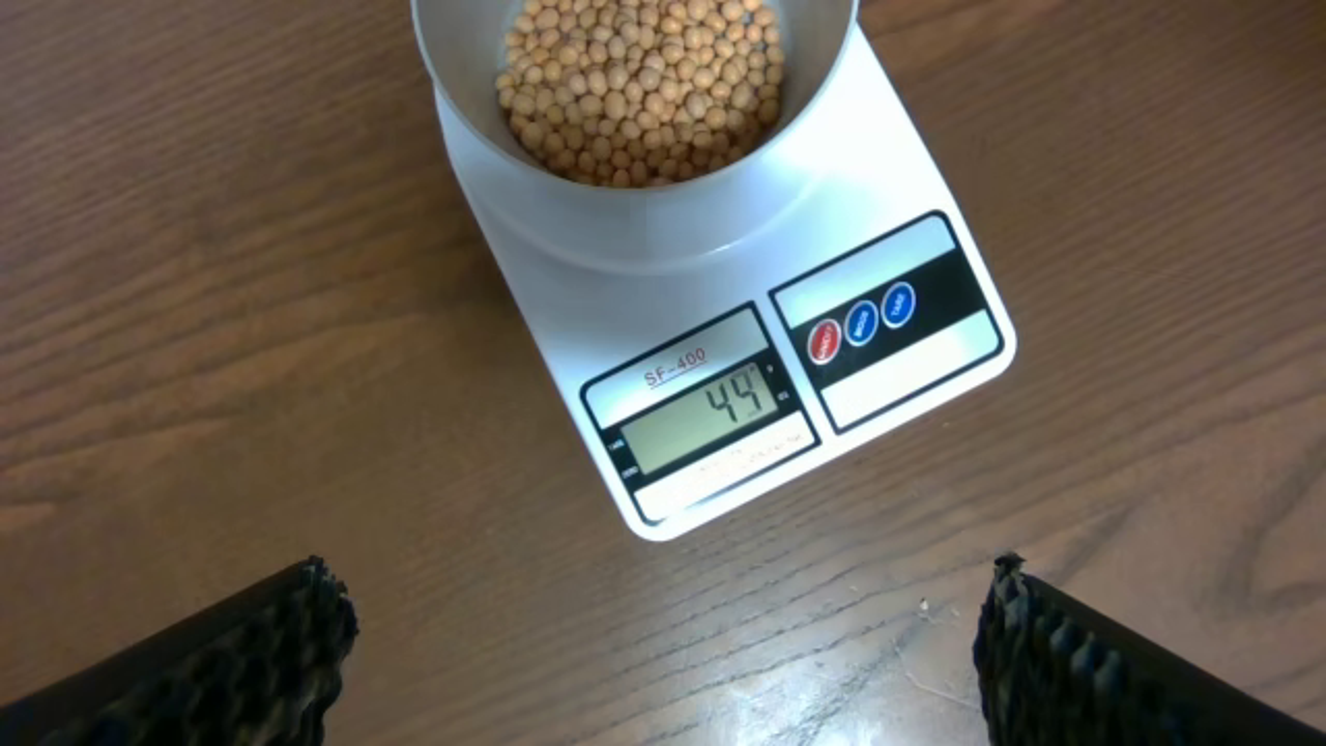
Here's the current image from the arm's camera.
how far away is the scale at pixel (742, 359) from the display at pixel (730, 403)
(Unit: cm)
About 1.6 cm.
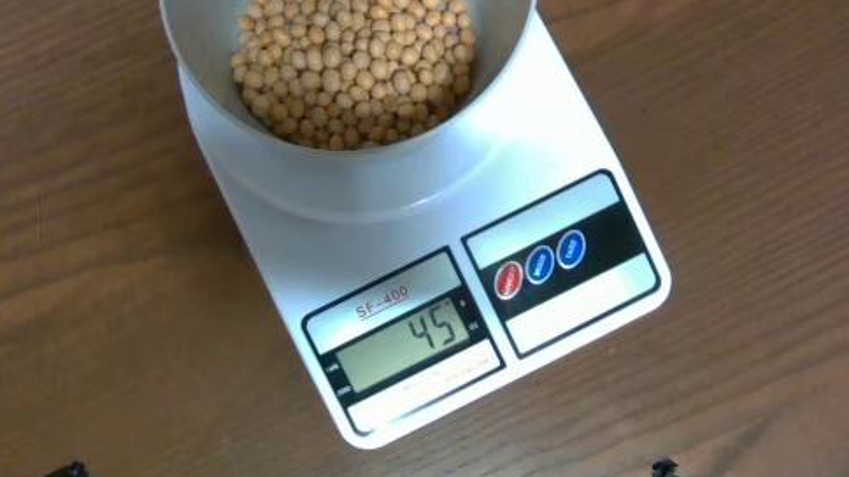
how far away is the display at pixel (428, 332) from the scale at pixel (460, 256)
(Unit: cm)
About 3.3 cm.
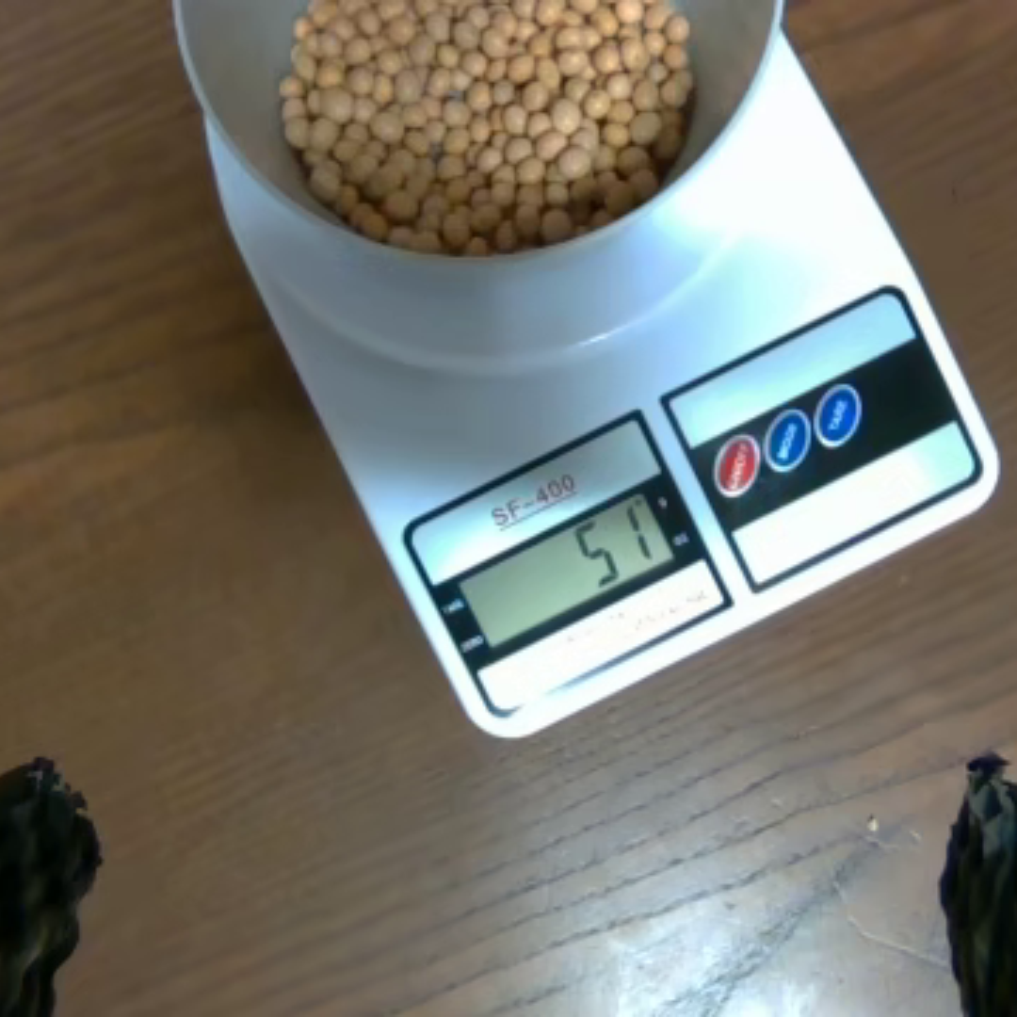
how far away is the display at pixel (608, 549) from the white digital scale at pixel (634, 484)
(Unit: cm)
About 1.8 cm.
